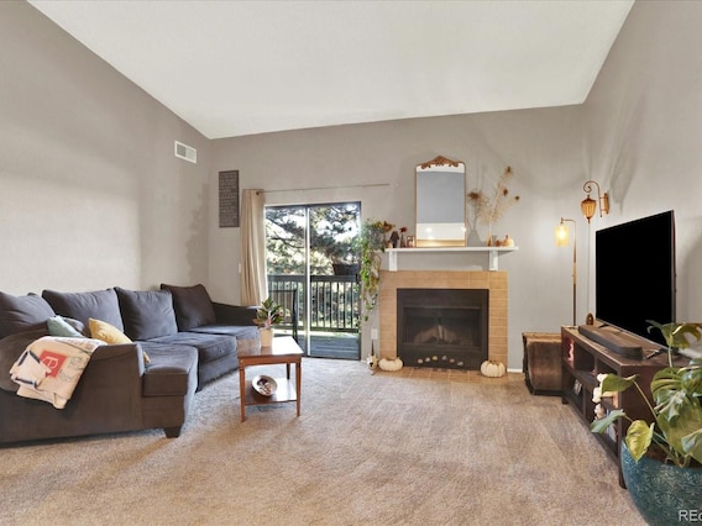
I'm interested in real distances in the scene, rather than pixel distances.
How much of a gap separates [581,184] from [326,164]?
2961mm

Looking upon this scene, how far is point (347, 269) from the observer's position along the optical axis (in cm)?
479

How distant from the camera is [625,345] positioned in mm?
2120

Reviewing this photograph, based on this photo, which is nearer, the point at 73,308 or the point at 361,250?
the point at 73,308

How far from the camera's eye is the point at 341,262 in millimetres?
4835

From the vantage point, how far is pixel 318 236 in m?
4.94

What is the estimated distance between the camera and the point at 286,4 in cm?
289

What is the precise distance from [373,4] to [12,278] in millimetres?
3553

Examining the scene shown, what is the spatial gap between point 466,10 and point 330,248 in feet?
9.61

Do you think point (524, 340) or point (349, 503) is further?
point (524, 340)

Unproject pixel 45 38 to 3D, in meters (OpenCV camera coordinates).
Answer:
(-2.62, -1.92, 3.30)

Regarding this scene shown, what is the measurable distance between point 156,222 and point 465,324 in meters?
3.84

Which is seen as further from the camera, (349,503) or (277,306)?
(277,306)

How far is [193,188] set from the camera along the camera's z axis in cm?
507

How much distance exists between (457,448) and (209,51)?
3.90m

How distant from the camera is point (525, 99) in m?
3.97

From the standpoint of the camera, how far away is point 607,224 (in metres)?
3.34

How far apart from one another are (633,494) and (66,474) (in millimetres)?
2974

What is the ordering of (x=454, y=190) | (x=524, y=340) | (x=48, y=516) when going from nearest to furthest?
(x=48, y=516)
(x=524, y=340)
(x=454, y=190)

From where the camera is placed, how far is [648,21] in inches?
98.4

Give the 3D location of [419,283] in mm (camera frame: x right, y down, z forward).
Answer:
(815, 241, 4384)

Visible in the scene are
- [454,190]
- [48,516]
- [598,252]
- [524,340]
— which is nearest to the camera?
[48,516]

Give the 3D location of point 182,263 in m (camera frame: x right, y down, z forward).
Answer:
(-2.16, 0.01, 4.89)
